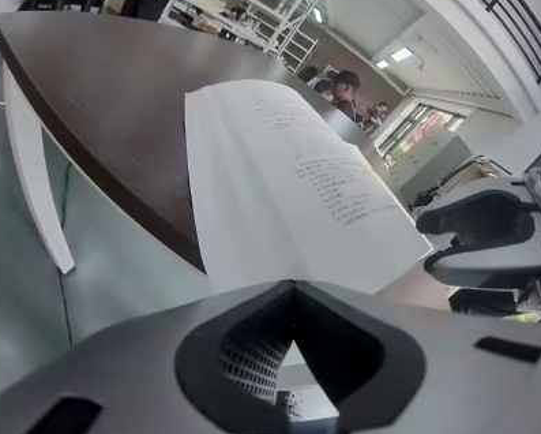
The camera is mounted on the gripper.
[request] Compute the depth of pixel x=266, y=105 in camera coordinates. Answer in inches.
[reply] About 7.7 in.
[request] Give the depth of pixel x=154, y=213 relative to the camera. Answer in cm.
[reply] About 11.6 cm.
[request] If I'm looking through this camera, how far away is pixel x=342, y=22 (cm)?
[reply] About 366.4 cm.
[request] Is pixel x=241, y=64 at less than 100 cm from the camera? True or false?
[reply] True.
